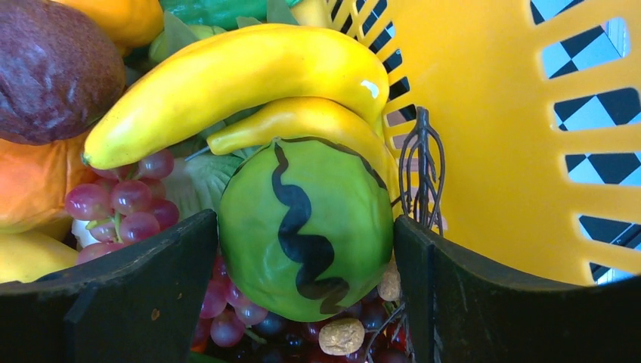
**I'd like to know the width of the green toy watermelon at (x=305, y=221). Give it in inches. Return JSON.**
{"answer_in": 2.7}

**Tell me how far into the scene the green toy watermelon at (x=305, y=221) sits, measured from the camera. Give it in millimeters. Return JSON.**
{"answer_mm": 115}

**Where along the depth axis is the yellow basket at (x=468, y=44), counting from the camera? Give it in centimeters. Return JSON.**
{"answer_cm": 12.2}

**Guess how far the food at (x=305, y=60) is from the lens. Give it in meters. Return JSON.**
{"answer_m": 0.151}

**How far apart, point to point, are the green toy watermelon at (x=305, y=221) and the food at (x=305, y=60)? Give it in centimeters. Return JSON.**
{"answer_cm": 7.9}

